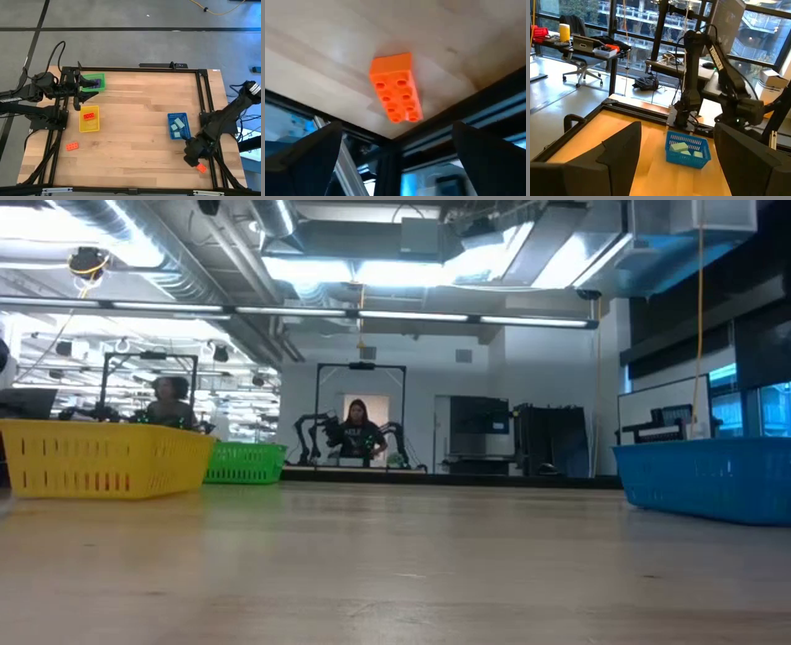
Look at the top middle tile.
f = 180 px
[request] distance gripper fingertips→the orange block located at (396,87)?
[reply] Approximately 3.8 centimeters
